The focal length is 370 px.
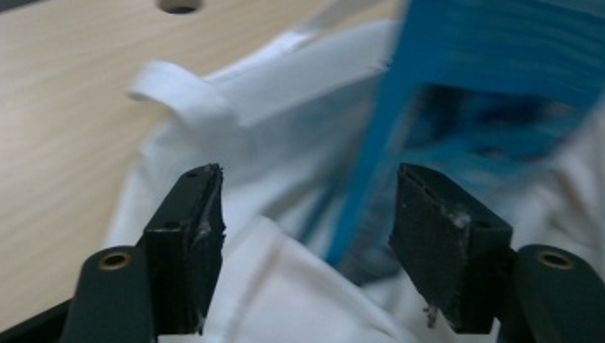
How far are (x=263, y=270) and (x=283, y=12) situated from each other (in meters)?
0.314

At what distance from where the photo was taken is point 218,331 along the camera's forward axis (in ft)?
0.641

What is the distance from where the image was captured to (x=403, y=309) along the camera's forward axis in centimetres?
21.5

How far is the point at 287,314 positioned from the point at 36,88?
26.5cm

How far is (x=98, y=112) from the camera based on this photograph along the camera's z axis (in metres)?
0.280

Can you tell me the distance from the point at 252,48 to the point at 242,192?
0.181 m

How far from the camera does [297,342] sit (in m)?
0.200

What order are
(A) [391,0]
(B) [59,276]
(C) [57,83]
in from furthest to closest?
(A) [391,0] > (C) [57,83] > (B) [59,276]

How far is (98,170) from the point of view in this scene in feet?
0.810

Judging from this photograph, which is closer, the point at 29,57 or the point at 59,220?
the point at 59,220

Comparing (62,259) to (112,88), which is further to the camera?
(112,88)

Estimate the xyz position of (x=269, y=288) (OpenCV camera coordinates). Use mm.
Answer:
(-19, 67, 214)

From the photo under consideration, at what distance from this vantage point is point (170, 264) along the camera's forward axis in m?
0.068

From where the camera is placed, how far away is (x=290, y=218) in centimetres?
25.1

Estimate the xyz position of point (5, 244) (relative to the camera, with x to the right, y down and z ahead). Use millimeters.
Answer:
(-172, 42, 205)

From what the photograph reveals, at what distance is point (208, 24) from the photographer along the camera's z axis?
38.2cm

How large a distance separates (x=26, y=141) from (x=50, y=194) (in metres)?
0.054

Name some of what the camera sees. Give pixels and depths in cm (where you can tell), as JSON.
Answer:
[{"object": "bag", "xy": [276, 300], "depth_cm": 21.1}, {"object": "pouch", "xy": [516, 54]}]
